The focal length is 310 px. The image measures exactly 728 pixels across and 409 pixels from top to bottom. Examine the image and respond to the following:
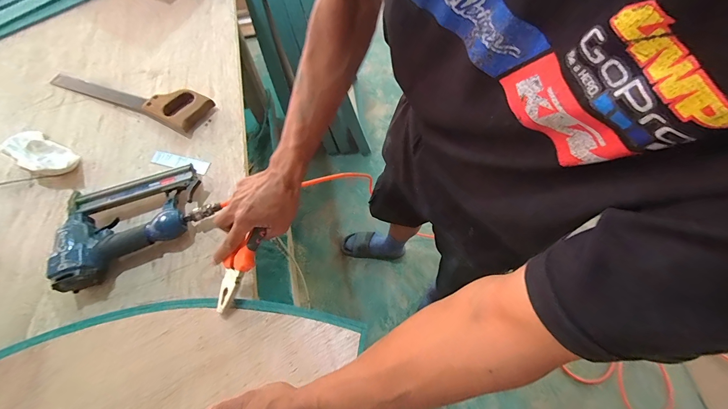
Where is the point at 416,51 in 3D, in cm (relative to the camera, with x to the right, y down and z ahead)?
(5.1, -14.8, 30.0)

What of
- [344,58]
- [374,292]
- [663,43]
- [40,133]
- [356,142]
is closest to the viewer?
[663,43]

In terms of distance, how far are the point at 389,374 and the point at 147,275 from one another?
0.456 metres

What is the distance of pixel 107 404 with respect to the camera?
0.392m

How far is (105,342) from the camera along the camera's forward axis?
0.425 meters

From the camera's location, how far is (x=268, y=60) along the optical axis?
1.095 meters

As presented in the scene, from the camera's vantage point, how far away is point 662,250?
14.2 centimetres

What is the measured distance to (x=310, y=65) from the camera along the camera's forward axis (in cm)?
39.0

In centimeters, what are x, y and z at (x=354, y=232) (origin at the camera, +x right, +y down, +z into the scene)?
(-4.0, 12.7, 138.3)

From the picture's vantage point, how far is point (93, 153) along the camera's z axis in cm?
61.5

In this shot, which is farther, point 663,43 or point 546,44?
point 546,44

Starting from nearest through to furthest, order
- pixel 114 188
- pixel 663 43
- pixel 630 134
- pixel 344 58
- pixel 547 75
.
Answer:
pixel 663 43 → pixel 630 134 → pixel 547 75 → pixel 344 58 → pixel 114 188

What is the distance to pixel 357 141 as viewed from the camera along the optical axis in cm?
154.3

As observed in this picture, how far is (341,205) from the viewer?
1.416 metres

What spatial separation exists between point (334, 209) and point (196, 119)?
0.823m

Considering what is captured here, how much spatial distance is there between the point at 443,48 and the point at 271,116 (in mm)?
1326

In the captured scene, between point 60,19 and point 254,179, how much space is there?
2.649 ft

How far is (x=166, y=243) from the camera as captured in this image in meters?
0.523

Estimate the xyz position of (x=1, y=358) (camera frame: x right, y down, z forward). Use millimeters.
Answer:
(-491, 209, 419)

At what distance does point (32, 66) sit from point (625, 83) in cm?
109.6

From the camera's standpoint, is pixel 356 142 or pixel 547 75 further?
pixel 356 142

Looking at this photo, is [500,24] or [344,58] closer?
[500,24]

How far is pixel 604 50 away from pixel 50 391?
0.660 meters
